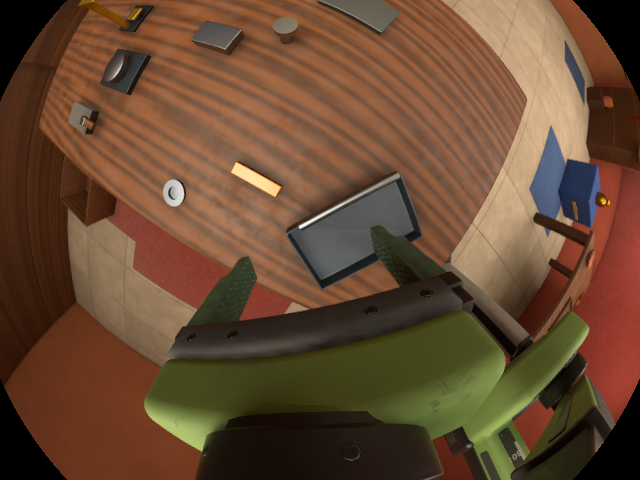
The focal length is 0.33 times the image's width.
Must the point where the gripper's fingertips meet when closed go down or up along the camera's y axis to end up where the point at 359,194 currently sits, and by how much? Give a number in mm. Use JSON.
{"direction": "up", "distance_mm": 82}

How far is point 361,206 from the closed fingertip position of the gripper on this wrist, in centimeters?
21.3

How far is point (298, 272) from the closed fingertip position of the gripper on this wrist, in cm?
23.3

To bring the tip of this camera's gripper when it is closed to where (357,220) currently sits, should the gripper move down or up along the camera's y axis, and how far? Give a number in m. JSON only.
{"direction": "up", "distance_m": 0.048}

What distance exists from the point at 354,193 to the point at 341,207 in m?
0.030

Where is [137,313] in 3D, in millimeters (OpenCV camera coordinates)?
(-1662, 669, 1319)

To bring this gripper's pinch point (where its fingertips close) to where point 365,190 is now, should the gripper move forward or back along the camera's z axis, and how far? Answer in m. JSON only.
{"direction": "forward", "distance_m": 0.128}

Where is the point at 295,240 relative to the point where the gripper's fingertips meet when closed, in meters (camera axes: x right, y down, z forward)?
(-0.037, -0.011, 0.195)

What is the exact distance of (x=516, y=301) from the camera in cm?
169.4

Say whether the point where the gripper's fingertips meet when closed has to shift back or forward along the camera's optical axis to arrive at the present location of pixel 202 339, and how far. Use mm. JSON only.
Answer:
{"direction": "back", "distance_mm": 119}

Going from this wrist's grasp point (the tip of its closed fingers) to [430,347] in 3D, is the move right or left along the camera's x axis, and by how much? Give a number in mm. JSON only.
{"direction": "right", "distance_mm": 36}

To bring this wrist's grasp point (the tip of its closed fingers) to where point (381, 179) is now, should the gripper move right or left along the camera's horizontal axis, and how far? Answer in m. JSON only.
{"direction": "right", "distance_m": 0.104}

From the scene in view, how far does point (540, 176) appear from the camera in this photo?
1140 millimetres

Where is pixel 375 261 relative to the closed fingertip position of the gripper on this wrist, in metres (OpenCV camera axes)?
(0.109, 0.027, 0.190)

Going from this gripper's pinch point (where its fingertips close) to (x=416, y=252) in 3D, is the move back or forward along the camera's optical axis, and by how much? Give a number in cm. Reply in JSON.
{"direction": "back", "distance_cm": 7.0}

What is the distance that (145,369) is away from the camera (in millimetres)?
1423

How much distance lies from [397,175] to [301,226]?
6.81 inches

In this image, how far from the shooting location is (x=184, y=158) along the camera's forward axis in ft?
1.019

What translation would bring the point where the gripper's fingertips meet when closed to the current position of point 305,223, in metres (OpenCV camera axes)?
(-0.015, -0.038, 0.139)
